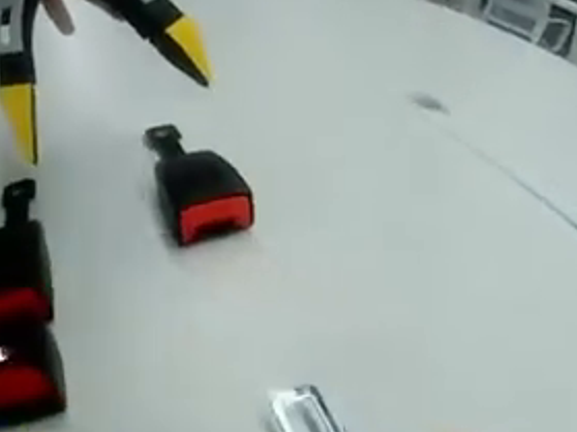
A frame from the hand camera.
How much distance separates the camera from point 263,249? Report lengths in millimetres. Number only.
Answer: 261
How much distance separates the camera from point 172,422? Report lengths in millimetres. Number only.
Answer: 170
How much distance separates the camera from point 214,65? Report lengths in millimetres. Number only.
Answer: 517
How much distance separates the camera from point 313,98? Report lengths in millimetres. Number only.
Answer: 446
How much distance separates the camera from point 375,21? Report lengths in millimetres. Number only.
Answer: 774
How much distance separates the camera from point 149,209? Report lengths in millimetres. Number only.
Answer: 284
